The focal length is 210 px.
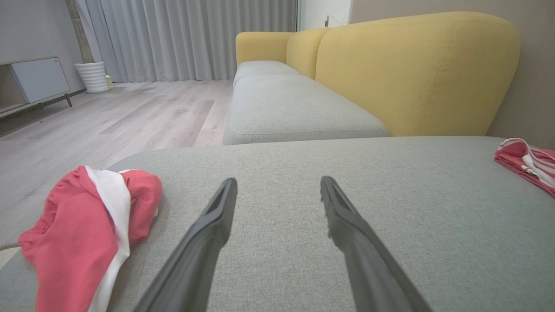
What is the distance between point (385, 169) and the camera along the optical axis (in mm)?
371

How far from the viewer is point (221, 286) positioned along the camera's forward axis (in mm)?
207

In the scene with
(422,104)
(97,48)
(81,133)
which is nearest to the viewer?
(422,104)

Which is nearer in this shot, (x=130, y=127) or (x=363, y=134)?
(x=363, y=134)

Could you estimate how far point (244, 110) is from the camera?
79.3 centimetres

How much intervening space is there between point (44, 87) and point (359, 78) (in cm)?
266.9

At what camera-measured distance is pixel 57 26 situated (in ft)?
7.46

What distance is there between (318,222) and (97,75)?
11.810 ft

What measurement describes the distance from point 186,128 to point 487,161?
5.465 feet

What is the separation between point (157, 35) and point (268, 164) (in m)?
3.86

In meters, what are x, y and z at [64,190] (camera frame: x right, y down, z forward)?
(-0.261, 0.030, 0.248)

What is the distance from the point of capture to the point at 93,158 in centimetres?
120.3

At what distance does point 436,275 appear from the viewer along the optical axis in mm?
214

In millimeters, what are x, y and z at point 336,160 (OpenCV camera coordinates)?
(112, -10, 403)

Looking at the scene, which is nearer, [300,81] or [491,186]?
[491,186]

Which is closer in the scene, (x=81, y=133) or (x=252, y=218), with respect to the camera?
(x=252, y=218)

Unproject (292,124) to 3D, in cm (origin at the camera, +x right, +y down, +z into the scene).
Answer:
(4.7, -13.2, 68.2)

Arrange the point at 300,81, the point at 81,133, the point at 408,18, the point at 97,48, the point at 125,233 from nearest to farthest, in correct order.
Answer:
the point at 125,233 < the point at 408,18 < the point at 300,81 < the point at 81,133 < the point at 97,48

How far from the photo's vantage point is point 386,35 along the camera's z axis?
2.625 ft

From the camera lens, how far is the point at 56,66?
192.4 centimetres

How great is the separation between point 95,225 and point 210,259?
0.20 metres

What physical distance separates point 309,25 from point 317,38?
136.9 cm

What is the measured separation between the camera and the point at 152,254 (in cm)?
23.4
